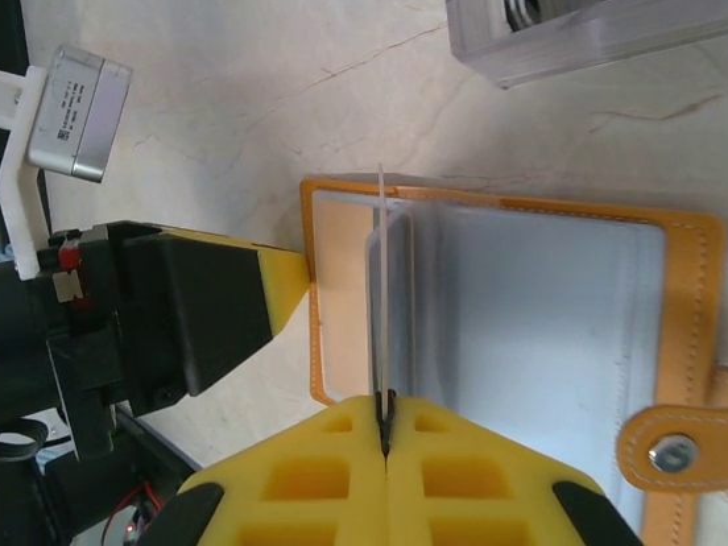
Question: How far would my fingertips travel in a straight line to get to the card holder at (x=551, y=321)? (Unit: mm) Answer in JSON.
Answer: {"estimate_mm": 81}

